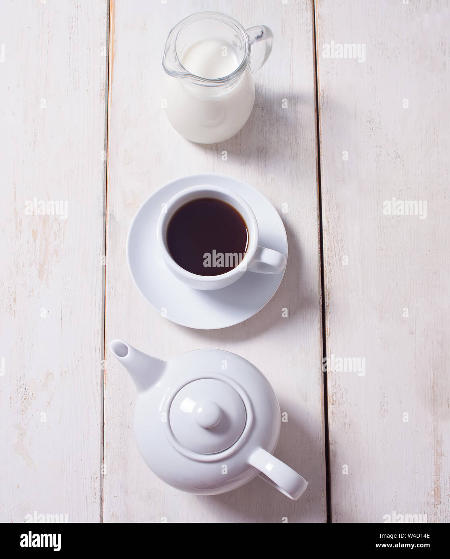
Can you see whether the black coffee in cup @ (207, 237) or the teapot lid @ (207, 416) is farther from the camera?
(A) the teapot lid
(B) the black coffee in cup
(B) the black coffee in cup
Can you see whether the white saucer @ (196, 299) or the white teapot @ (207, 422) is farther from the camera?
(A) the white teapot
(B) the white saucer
(B) the white saucer
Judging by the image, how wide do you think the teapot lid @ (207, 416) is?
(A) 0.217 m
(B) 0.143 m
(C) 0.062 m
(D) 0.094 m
(C) 0.062 m
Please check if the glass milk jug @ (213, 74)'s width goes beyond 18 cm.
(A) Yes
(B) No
(B) No
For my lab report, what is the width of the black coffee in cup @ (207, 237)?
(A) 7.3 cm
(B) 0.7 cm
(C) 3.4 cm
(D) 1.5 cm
(A) 7.3 cm
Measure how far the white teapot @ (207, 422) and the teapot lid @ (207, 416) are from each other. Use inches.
0.2 in
